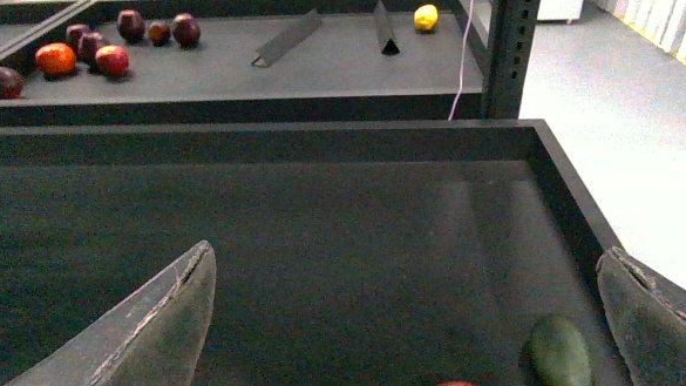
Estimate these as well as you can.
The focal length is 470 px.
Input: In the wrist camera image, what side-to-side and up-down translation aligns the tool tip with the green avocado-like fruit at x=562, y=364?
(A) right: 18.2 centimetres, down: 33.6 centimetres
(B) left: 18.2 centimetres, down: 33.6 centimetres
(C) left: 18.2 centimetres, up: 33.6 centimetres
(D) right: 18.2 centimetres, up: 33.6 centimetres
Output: A
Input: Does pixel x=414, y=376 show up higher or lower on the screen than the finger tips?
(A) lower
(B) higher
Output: A
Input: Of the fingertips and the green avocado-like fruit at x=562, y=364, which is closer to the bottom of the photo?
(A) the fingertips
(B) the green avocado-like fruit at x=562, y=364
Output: B
